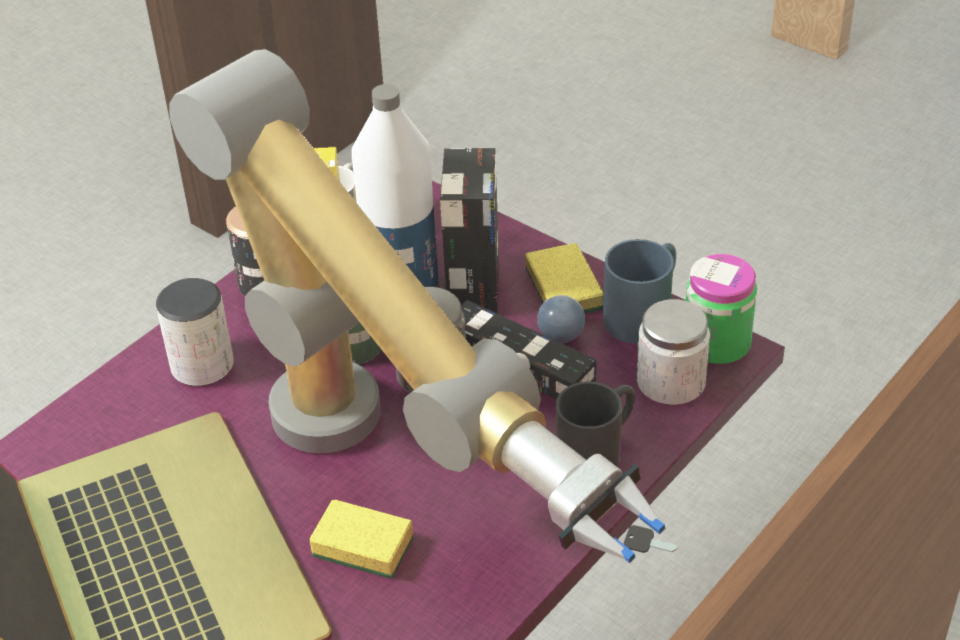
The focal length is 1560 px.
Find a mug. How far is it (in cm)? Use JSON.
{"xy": [633, 295], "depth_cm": 179.3}
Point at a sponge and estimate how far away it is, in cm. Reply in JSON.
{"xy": [362, 539], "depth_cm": 159.9}
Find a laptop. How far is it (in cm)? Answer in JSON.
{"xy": [150, 547], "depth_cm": 162.1}
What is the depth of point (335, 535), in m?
1.604
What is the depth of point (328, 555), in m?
1.608
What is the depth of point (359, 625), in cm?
155.4
